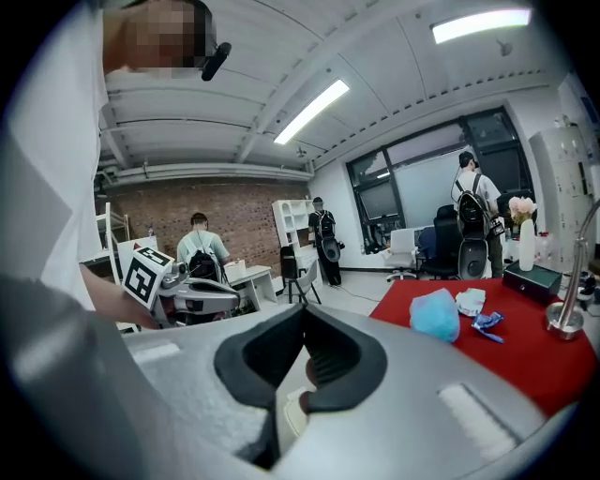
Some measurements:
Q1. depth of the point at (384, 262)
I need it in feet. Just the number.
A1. 7.4

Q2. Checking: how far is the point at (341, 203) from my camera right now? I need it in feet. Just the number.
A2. 10.4

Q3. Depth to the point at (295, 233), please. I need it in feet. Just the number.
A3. 9.9

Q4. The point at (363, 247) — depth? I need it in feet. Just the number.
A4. 10.1

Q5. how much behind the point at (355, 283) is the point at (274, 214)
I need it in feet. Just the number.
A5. 1.4

